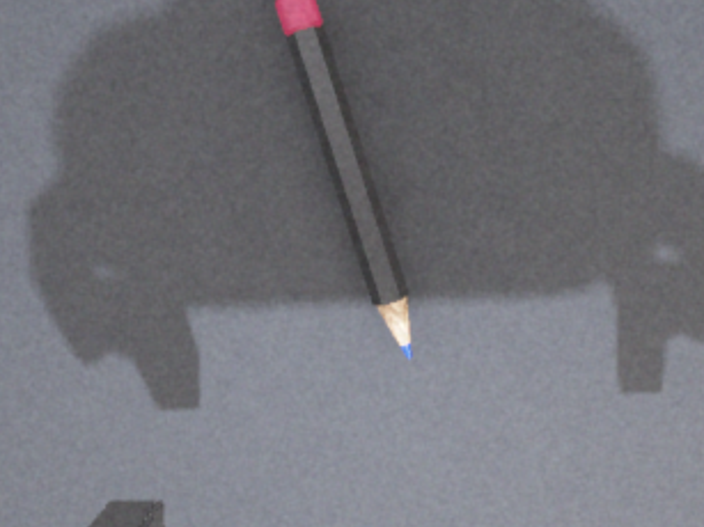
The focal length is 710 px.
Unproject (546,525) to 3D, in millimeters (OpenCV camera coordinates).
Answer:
(50, 67, 186)

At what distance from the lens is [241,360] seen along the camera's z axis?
0.179 meters

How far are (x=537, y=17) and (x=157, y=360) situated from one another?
0.125 m

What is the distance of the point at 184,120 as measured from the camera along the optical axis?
0.554 feet

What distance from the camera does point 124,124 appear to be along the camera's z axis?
169 mm

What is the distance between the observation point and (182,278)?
0.175m

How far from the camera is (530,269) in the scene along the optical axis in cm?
17.5

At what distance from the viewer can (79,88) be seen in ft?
0.549

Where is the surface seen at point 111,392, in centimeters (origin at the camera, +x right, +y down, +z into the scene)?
(-6.0, 3.2, 18.0)

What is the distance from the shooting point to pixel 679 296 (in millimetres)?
176

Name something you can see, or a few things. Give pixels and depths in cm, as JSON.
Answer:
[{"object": "pencil", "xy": [345, 159], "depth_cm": 16.2}]

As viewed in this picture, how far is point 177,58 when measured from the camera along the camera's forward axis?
0.166 metres
